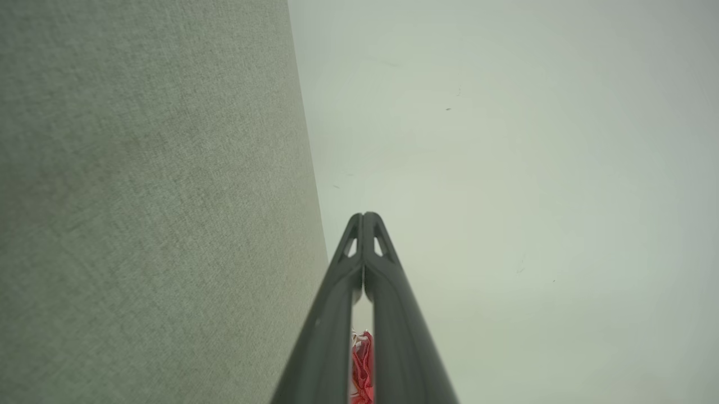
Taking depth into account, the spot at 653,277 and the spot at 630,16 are 19 inches apart.
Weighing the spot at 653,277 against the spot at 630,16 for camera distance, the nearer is the spot at 630,16.
